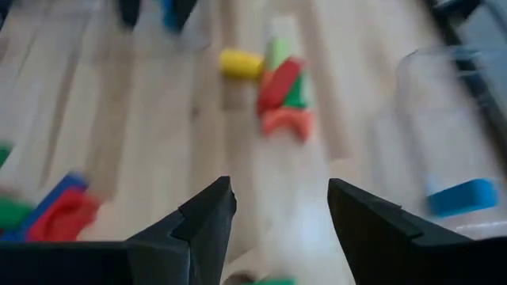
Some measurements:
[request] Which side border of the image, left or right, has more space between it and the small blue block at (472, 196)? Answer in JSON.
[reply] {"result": "left"}
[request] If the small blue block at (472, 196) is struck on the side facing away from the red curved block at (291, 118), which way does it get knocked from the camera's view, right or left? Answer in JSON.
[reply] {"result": "left"}
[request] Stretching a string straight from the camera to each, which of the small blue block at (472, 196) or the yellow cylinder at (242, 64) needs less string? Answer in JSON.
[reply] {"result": "the small blue block"}
